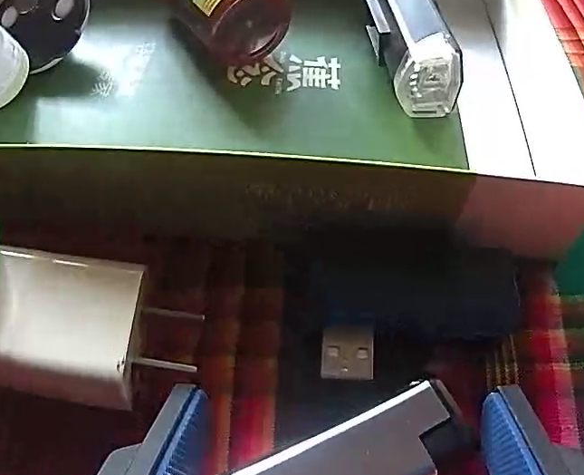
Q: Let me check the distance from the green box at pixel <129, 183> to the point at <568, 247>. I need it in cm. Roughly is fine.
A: Just about 12 centimetres.
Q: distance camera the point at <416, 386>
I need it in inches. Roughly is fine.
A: The camera is 5 inches from the point at <416, 386>.
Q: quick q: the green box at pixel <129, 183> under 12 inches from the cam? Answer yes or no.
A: yes
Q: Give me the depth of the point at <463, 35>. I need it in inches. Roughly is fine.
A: The depth is 8 inches.
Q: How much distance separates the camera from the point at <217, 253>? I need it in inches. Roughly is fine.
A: It's 6 inches away.
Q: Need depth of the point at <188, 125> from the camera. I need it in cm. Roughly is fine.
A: 17 centimetres.
